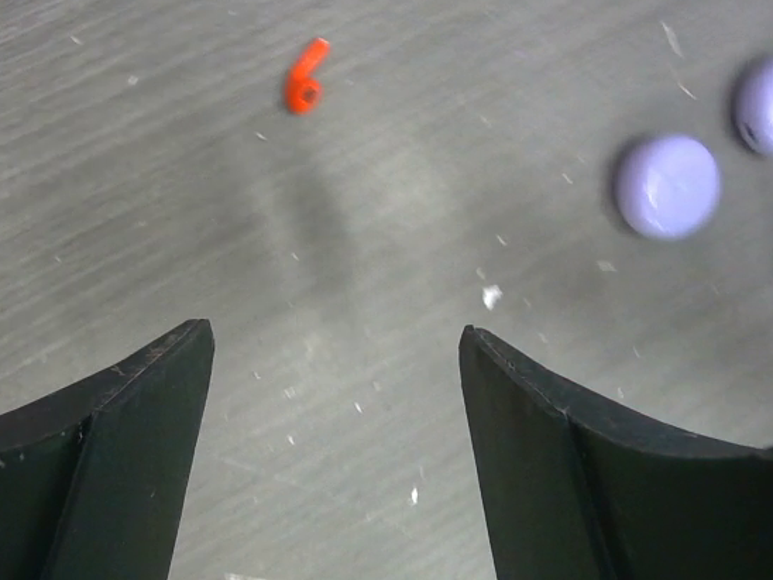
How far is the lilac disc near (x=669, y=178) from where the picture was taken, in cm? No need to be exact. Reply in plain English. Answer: The camera is separated from the lilac disc near (x=669, y=178) by 26 cm.
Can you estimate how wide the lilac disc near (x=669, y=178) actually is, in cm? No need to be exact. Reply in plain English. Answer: The lilac disc near (x=669, y=178) is approximately 5 cm in width.
